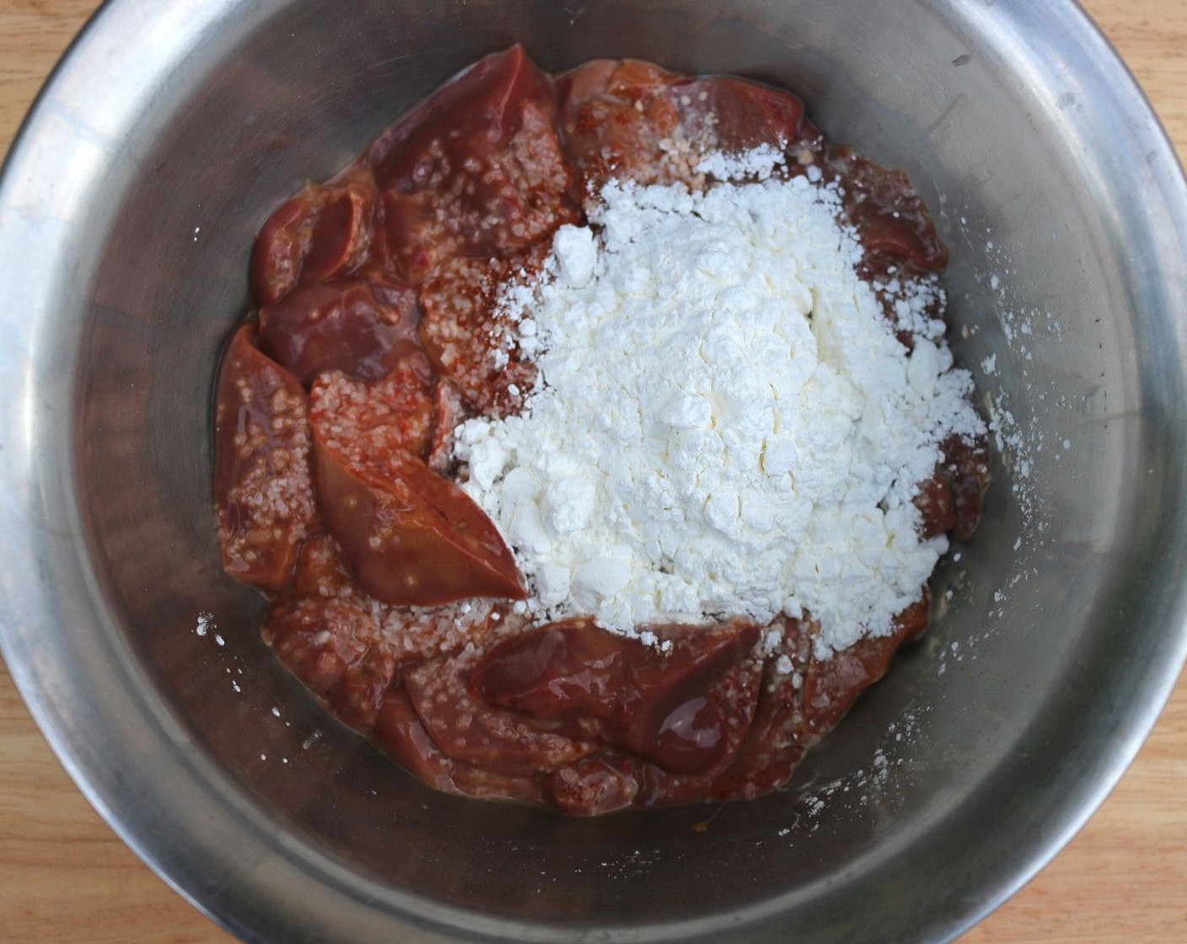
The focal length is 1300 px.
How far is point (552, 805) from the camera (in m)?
0.275
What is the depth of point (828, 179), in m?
0.286
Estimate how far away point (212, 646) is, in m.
0.262
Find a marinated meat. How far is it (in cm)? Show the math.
Position in the image: (459, 355)
Edge pixels: (476, 64), (553, 807)
Apparent size = sqrt((553 - 476)^2 + (807 - 64)^2) = 747 px
True size: about 15.7 cm
Distance from the camera = focal length * true size / apparent size = 1300 * 15.7 / 747 = 27.3 cm
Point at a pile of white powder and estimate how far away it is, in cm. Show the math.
Position in the image: (717, 417)
Edge pixels: (507, 292), (942, 552)
Apparent size = sqrt((942 - 507)^2 + (552 - 292)^2) = 507 px
True size: about 10.4 cm
Distance from the camera = focal length * true size / apparent size = 1300 * 10.4 / 507 = 26.7 cm
